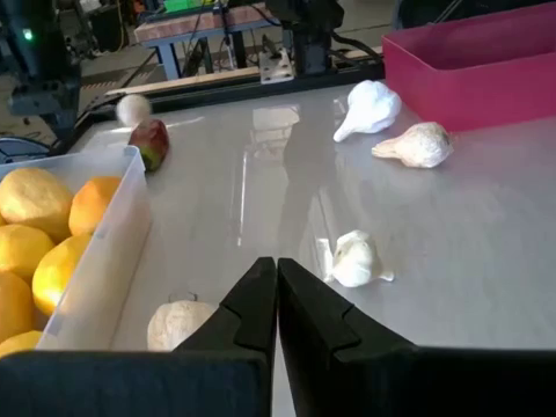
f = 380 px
Judging by eye, the garlic bulb at (178, 324) is 19.3 centimetres from the camera.
Measured from the camera, the closer of point (447, 317) and point (511, 232) is point (447, 317).
The 3D distance between point (353, 65) and the garlic bulb at (178, 324) comes to 49.6 centimetres.
Of point (72, 394) and point (127, 30), the lower depth value goes to point (72, 394).
From point (329, 183) to point (127, 30) it is 564.2 centimetres.
